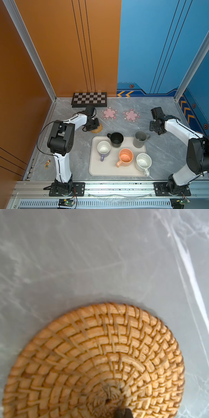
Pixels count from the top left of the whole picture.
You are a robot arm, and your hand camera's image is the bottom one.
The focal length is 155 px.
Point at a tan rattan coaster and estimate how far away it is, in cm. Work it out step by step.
Location: (94, 385)
Endpoints: (3, 417), (181, 355)
Apparent size = √((181 − 3)² + (417 − 355)²) = 188 px
Actual size ≈ 10.6 cm
Distance = focal length × actual size / apparent size = 155 × 10.6 / 188 = 8.7 cm
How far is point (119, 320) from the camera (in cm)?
8.4
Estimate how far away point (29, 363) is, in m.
0.07
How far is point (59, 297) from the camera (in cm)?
7.5
